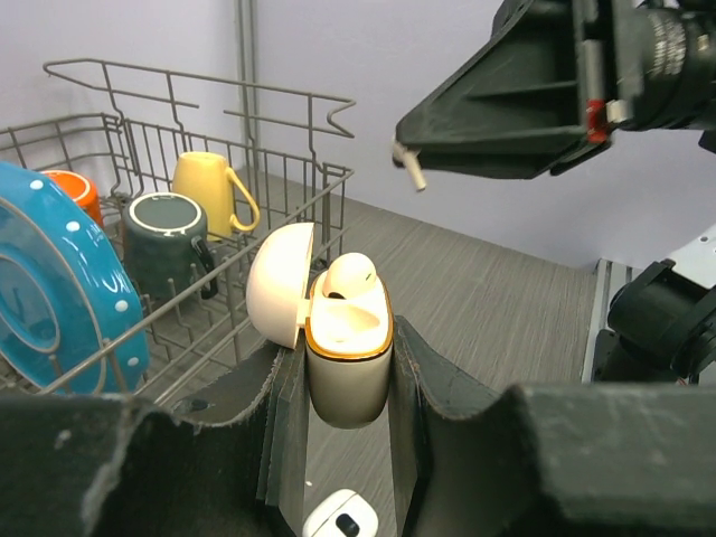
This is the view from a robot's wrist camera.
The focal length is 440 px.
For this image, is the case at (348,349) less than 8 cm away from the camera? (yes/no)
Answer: No.
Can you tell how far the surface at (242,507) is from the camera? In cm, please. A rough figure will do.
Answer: 6 cm.
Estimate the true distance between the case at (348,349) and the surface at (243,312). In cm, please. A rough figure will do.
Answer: 44 cm.
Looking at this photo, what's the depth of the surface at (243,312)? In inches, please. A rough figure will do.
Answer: 20 in.
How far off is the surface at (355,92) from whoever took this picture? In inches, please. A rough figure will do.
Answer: 31 in.
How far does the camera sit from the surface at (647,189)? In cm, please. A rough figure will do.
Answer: 64 cm.
